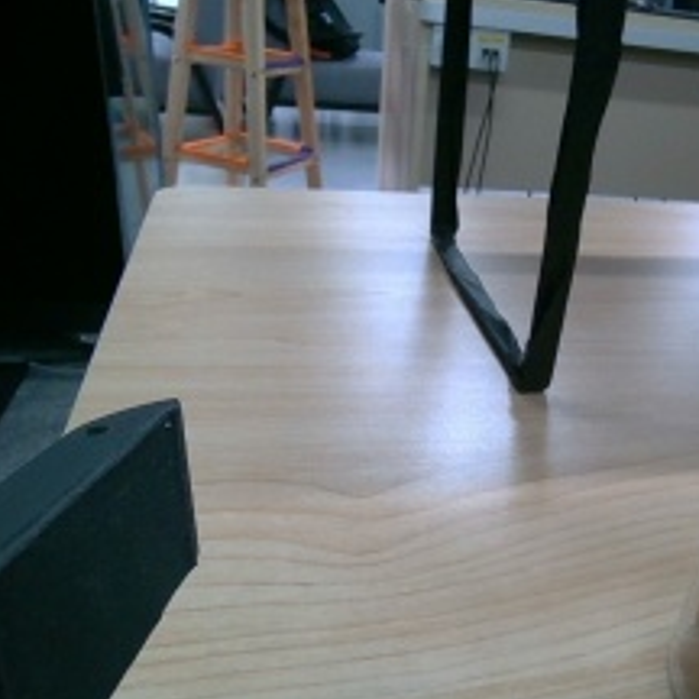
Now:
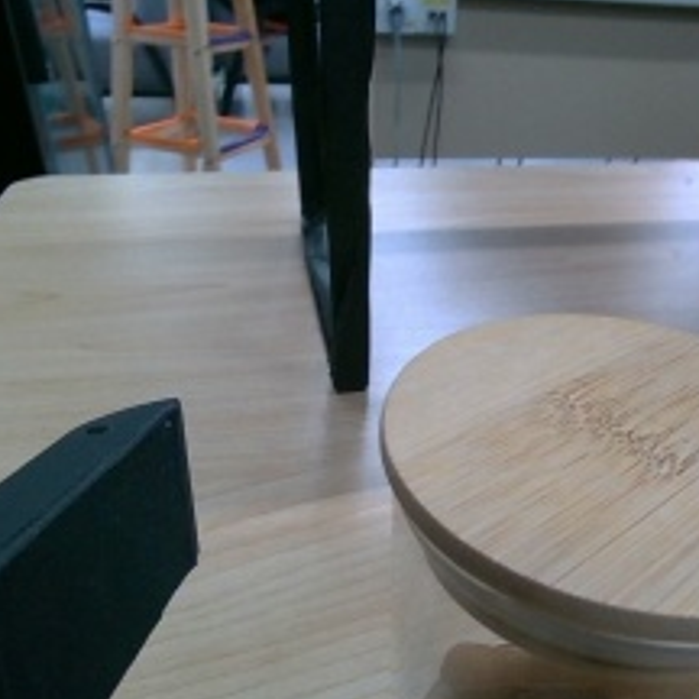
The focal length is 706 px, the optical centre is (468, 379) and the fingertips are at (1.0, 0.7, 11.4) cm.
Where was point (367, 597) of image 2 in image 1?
[608, 560]
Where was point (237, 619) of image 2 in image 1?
[503, 572]
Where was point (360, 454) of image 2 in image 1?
[556, 446]
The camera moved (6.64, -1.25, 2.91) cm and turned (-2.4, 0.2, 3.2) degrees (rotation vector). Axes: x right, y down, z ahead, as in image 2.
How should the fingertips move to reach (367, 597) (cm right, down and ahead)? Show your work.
Match in image 1: (608, 560)
Lens distortion: small
Corrected for the turn = (608, 560) rotated by (2.4, -0.2, -3.2) degrees = (613, 521)
Parallax in x = 613 - 367 = 246 px
Pixels from centre = 613 - 468 = 145 px
Depth = (focal length * move right - pixels from centre * move ahead) / parallax = (706 * 6.64 - 145 * 2.91) / 246 = (4687.84 - 421.95) / 246 = 4265.89 / 246 = 17.3 cm
Right of the camera = (x - centre x) * depth / focal length = (367 - 468) * 17.3 / 706 = -2.5 cm
Down from the camera = (y - centre y) * depth / focal length = (597 - 379) * 17.3 / 706 = 5.3 cm
Offset = (right, down, depth) - fingertips = (-2.5, 5.3, 17.3) - (1.0, 0.7, 11.4) = (-3.5, 4.6, 5.9) cm
Is that point where the fingertips would close? no
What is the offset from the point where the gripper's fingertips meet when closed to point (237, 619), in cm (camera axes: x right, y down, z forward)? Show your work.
Match in image 1: (503, 572)
Lens distortion: small
Corrected for the turn = (503, 572) rotated by (2.4, -0.2, -3.2) degrees = (510, 538)
Parallax in x = 510 - 237 = 273 px
Pixels from centre = 510 - 468 = 42 px
Depth = (focal length * move right - pixels from centre * move ahead) / parallax = (706 * 6.64 - 42 * 2.91) / 273 = (4687.84 - 122.22) / 273 = 4565.62 / 273 = 16.7 cm
Right of the camera = (x - centre x) * depth / focal length = (237 - 468) * 16.7 / 706 = -5.5 cm
Down from the camera = (y - centre y) * depth / focal length = (619 - 379) * 16.7 / 706 = 5.7 cm
Offset = (right, down, depth) - fingertips = (-5.5, 5.7, 16.7) - (1.0, 0.7, 11.4) = (-6.5, 5.0, 5.3) cm
Is that point where the fingertips would close? no
